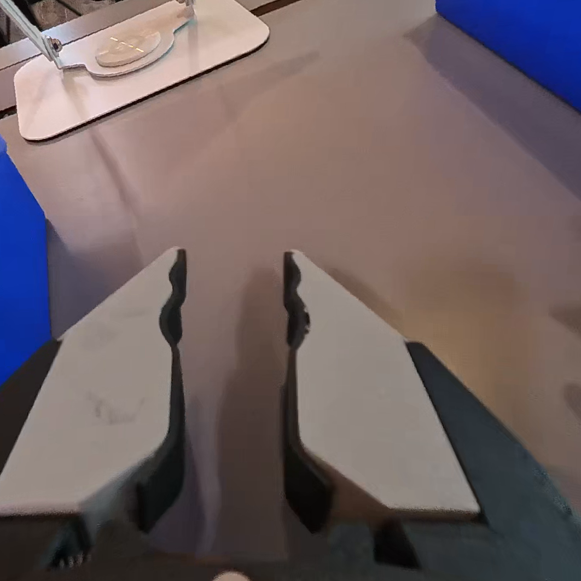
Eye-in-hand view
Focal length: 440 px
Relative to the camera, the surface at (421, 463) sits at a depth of 7.2 centimetres.
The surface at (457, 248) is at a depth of 21.6 centimetres.
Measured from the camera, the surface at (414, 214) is 23.2 centimetres away.
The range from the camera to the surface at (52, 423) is 7.0 centimetres.
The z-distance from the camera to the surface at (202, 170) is 28.0 centimetres.
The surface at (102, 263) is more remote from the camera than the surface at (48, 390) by 16.5 centimetres.
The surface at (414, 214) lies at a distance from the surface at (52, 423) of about 20.0 centimetres.
